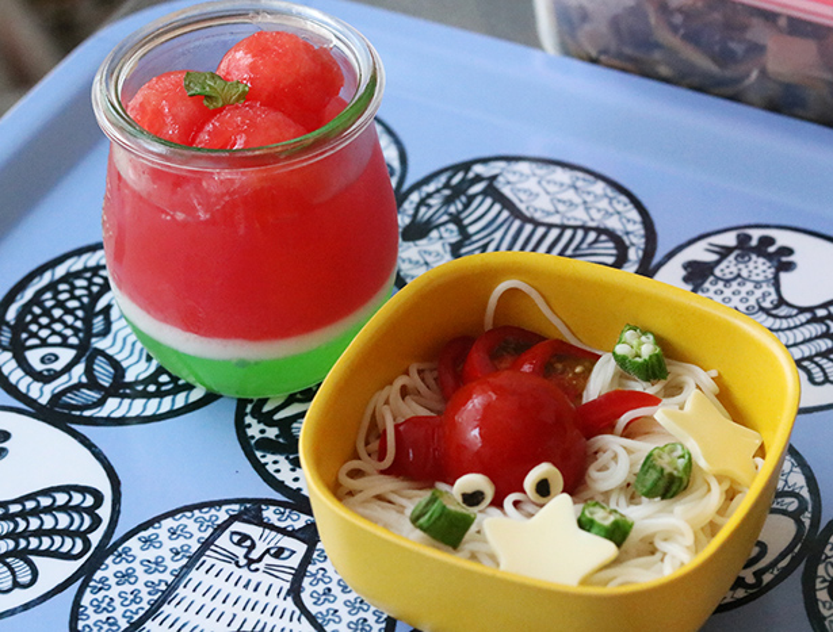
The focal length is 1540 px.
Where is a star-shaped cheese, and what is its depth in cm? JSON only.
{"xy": [549, 544], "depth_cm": 32.3}
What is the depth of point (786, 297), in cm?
42.6
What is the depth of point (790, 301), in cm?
42.5
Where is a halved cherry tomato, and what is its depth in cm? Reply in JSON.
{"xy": [511, 432], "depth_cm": 34.2}
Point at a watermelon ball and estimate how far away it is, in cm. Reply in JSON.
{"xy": [285, 75], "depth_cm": 36.6}
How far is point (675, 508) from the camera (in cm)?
33.7
